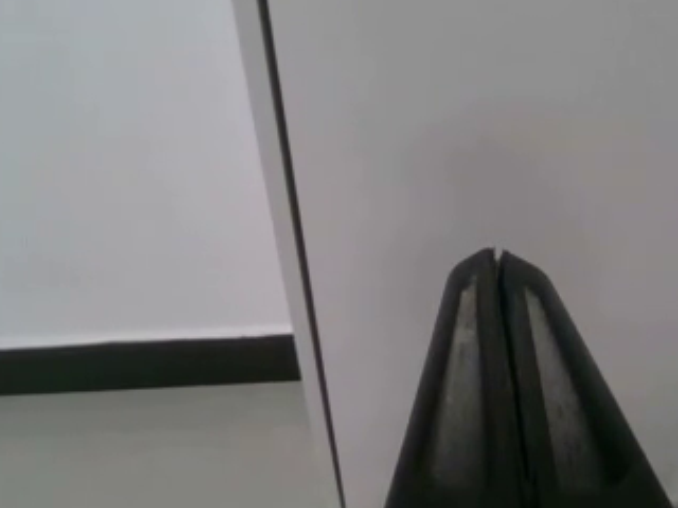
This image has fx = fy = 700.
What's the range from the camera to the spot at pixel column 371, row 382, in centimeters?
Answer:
35.0 cm
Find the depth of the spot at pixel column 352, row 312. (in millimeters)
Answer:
318 mm
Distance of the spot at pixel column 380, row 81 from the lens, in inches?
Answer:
9.7 in
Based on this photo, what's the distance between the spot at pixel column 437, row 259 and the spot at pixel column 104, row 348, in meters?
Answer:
0.498 m
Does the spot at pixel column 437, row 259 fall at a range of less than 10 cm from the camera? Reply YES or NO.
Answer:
NO
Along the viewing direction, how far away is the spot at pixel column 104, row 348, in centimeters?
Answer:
70.9 cm
